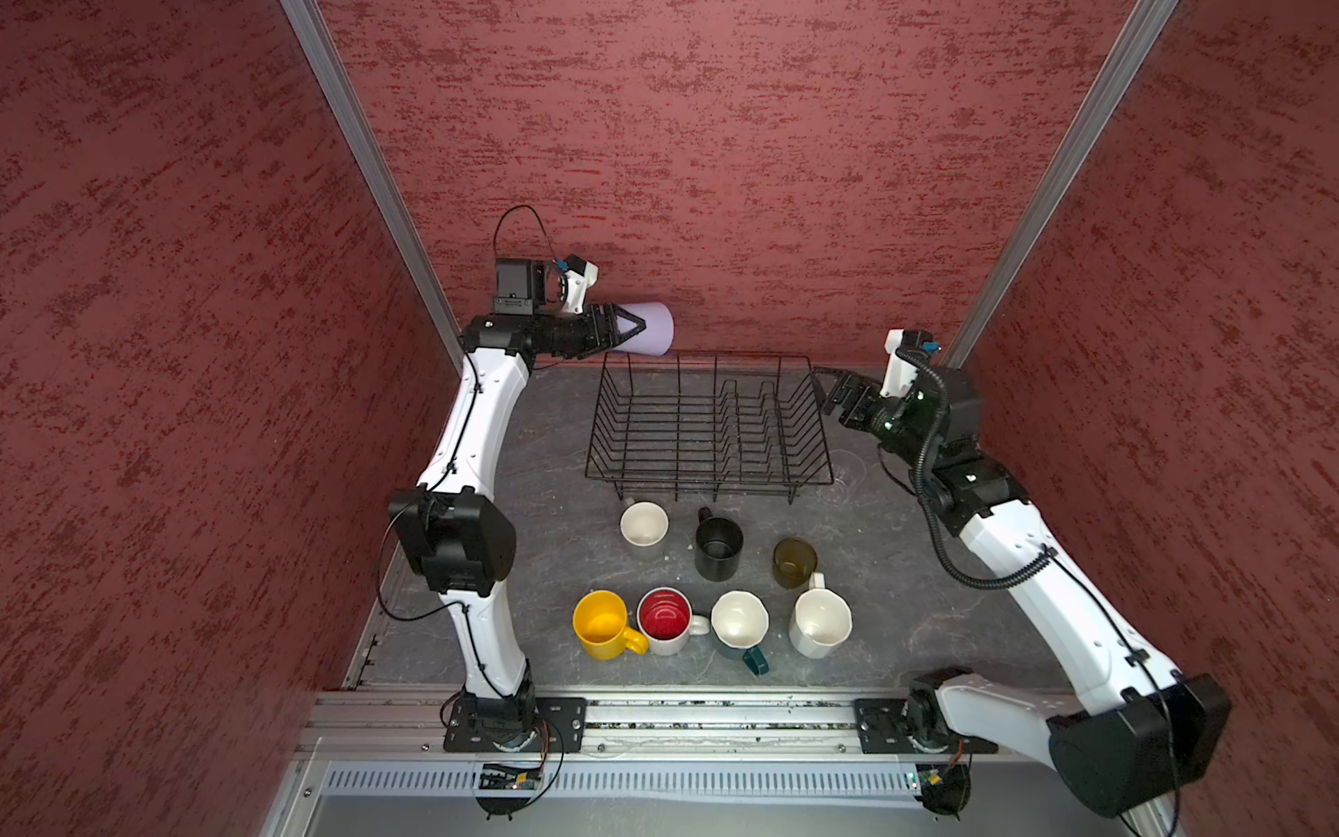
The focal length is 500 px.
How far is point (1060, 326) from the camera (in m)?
0.919
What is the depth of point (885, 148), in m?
0.868
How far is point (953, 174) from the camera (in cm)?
91.3
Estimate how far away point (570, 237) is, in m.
0.999
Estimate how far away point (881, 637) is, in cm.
84.6
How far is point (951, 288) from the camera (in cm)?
110.8
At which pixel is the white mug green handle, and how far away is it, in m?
(740, 617), 0.818 m
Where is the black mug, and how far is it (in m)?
(718, 540), 0.913 m
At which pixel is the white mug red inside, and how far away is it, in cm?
(666, 616), 85.6 cm
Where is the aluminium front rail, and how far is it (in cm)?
(363, 721), 76.6 cm
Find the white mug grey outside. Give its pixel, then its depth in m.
(641, 522), 0.909 m
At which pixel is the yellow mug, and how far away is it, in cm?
(600, 618), 84.0 cm
